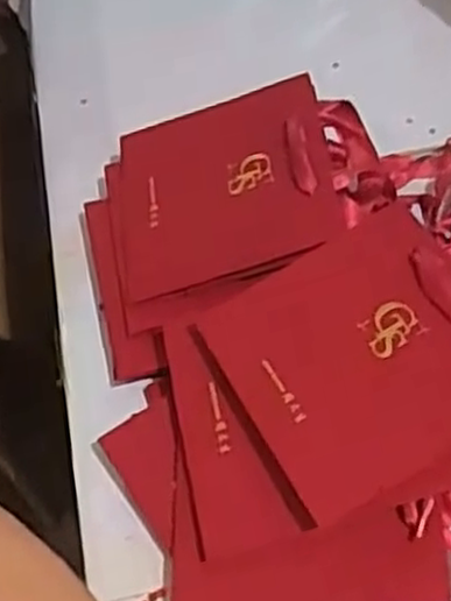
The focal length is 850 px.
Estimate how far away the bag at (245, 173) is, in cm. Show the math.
Edges: (120, 221), (328, 157)
True span ≈ 13.8 cm
Apparent span = √((328 − 120)² + (221 − 157)²) = 218 px
Depth = focal length × true span / apparent span = 850 × 13.8 / 218 = 53.8 cm
